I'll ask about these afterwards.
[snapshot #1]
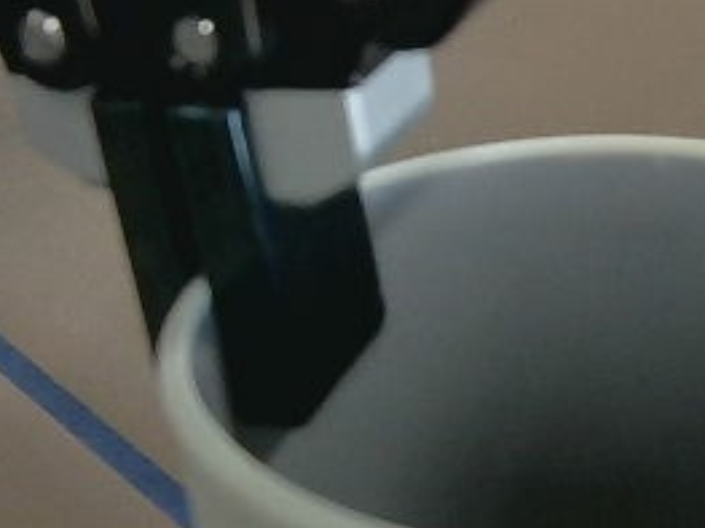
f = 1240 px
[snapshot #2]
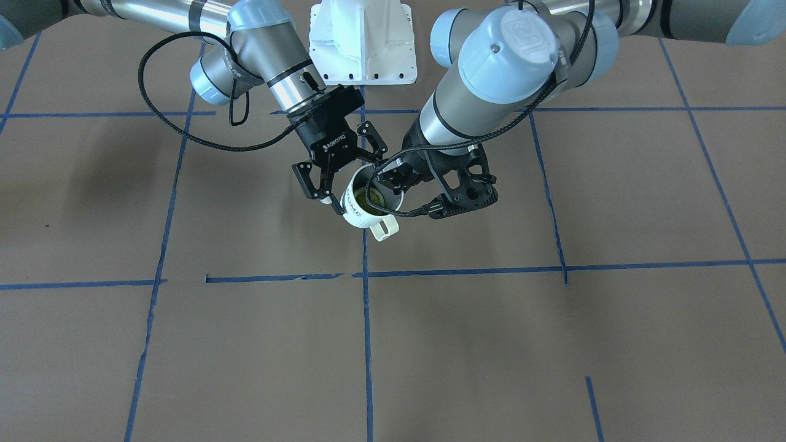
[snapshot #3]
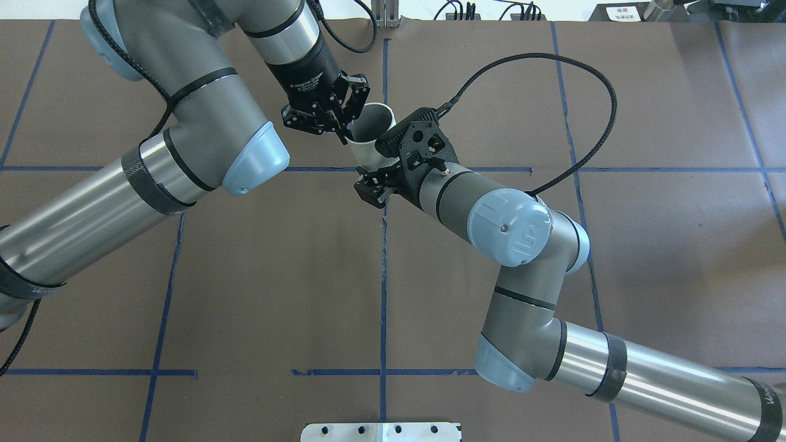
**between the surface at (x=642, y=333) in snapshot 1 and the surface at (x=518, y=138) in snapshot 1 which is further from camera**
surface at (x=518, y=138) in snapshot 1

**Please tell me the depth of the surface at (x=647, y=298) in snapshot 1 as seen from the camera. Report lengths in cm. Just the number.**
17.2

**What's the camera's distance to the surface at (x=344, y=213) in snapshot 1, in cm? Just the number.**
14.8

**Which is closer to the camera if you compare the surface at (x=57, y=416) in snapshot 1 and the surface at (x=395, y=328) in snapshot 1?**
surface at (x=395, y=328) in snapshot 1

